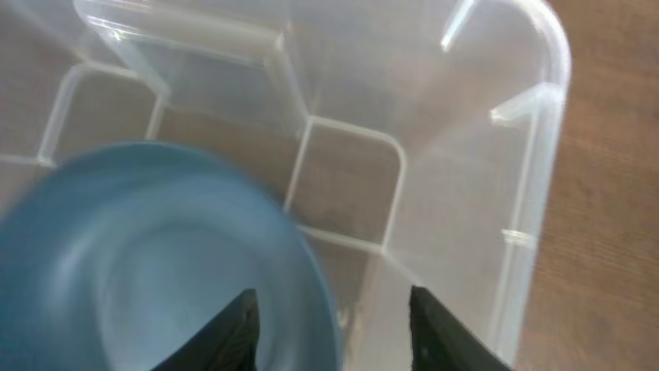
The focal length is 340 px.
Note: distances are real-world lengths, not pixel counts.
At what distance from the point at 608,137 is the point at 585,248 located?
3.15 inches

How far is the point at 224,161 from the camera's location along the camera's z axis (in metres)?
0.228

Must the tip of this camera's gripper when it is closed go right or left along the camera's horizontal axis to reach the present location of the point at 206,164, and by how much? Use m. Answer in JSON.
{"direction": "left", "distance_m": 0.068}

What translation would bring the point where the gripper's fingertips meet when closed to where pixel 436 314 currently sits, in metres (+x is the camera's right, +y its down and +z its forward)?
(0.025, -0.005, -0.019)

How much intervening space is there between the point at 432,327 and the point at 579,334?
21.5 centimetres

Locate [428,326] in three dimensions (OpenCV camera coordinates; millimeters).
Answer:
(23, 31, 73)

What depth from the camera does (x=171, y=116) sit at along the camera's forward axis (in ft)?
0.759

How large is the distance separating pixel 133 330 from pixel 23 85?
191 mm

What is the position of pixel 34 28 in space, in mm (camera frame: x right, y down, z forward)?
(-212, -113, 241)

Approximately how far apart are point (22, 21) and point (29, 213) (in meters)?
0.159

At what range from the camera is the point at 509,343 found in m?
0.211

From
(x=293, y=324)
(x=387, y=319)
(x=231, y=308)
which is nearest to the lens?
(x=231, y=308)

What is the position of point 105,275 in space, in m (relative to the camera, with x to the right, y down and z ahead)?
(-0.139, 0.057, 0.208)

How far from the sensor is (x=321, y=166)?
0.227 m

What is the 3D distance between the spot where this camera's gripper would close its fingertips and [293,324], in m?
0.110

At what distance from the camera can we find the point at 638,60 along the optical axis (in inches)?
9.38

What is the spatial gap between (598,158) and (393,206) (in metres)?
0.148

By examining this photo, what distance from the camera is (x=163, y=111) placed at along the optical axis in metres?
0.232

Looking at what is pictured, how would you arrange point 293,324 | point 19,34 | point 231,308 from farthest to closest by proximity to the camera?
point 19,34
point 293,324
point 231,308

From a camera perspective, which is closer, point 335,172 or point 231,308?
point 231,308

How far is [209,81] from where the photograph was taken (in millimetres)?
204

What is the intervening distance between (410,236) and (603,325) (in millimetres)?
140

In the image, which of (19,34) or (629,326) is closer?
(629,326)

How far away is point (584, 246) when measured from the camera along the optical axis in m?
0.224

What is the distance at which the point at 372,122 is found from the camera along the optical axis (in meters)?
0.224

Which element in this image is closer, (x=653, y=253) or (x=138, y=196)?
(x=138, y=196)

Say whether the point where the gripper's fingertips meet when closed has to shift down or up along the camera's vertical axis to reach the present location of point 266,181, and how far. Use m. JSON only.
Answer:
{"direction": "up", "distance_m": 0.037}
